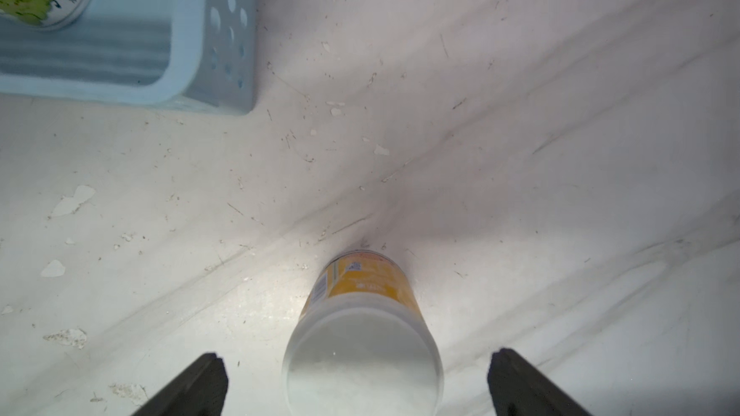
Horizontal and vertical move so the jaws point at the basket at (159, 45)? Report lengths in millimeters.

Left 121 mm, up 92 mm.

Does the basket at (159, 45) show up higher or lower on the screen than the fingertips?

Higher.

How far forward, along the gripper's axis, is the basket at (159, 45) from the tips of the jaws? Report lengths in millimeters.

131 mm.

